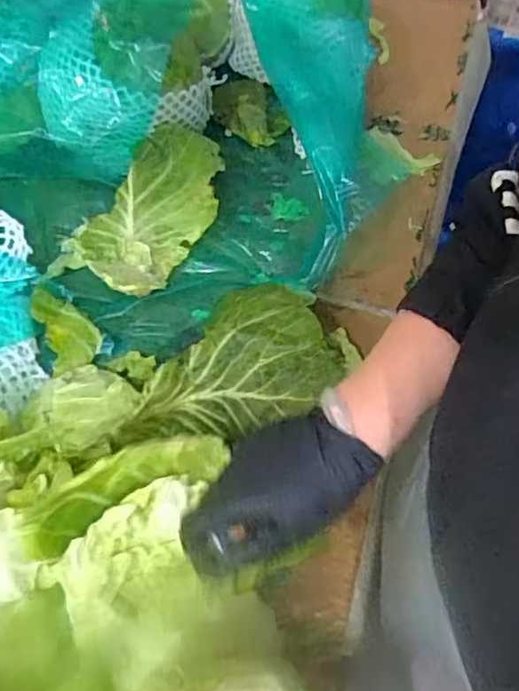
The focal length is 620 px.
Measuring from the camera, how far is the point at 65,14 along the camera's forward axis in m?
0.610

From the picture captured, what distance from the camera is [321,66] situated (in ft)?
2.083

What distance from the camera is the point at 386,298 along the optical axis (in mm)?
632

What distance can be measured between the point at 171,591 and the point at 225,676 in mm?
99

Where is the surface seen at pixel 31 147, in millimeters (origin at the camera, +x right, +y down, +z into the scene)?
(-225, -198, 606)

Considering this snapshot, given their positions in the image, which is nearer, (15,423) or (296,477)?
(296,477)

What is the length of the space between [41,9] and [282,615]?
0.615 metres

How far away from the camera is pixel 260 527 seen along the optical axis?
40.6 centimetres

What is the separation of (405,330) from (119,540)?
0.275 metres

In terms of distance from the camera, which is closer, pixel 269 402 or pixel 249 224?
pixel 269 402

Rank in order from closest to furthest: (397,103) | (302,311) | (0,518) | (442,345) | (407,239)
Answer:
(442,345)
(0,518)
(302,311)
(407,239)
(397,103)

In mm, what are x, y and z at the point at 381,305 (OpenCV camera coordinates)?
(126, -44, 631)

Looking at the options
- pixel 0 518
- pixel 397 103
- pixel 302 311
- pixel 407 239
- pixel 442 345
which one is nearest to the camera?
pixel 442 345

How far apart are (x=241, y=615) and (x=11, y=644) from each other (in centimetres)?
15.9

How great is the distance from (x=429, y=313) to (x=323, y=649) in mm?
277

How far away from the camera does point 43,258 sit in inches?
26.69

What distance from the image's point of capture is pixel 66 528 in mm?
491

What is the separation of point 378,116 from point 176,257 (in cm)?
31.8

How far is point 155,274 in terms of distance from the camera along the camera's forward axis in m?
0.637

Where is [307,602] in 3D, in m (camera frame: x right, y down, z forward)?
(0.039, 0.198, 0.521)

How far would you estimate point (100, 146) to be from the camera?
0.634 meters

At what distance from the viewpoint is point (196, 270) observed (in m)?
0.640

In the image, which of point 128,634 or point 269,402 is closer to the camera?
point 128,634
